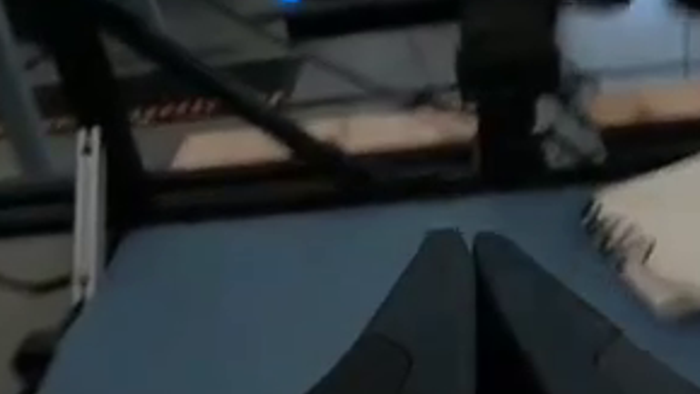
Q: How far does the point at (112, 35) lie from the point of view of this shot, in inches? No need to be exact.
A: 26in
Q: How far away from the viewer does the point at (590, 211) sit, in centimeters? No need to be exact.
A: 64cm
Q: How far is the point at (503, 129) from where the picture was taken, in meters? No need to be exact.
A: 0.71m
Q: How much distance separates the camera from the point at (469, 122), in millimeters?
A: 811mm
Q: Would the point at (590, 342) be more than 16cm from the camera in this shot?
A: no
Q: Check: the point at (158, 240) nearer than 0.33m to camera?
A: no
